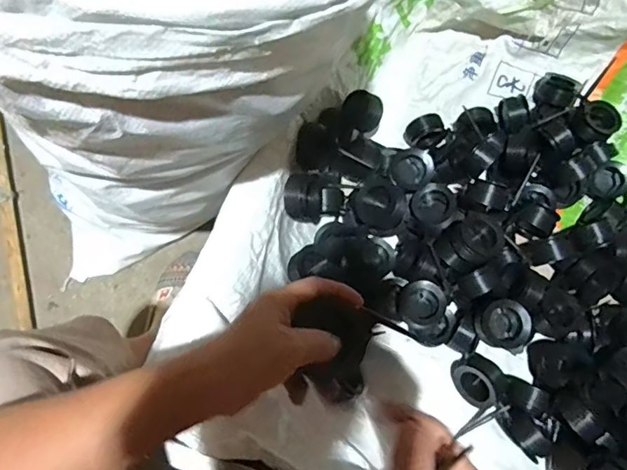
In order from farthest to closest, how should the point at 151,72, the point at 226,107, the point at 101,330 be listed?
the point at 101,330 > the point at 226,107 > the point at 151,72

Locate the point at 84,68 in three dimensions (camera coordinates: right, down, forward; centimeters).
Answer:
(-12.3, -8.9, 25.7)

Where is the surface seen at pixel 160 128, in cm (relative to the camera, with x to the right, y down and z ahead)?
(-10.6, -7.4, 33.1)

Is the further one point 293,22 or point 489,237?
point 489,237

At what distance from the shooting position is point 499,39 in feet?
2.593

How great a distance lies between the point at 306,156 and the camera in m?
0.644

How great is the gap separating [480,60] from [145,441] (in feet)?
2.456

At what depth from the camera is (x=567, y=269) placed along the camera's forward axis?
25.88 inches

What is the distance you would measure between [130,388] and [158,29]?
0.210 meters

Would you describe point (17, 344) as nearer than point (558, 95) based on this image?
Yes

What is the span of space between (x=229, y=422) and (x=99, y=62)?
354 mm

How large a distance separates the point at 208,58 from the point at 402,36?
0.609 metres

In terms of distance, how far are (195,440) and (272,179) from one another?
0.293 m

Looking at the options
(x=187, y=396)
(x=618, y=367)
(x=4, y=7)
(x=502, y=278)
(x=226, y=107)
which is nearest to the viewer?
(x=4, y=7)

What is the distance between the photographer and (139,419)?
292mm

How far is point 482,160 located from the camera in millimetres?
641

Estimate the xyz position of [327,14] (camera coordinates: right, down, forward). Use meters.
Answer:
(0.009, -0.131, 0.283)

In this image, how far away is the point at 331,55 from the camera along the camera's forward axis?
0.372m

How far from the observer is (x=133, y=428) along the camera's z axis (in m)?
0.292

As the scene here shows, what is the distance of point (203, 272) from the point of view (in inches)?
20.57

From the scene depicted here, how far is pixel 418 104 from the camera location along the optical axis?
0.778 meters

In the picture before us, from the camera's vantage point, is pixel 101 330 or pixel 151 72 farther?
pixel 101 330

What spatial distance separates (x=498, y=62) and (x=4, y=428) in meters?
0.811
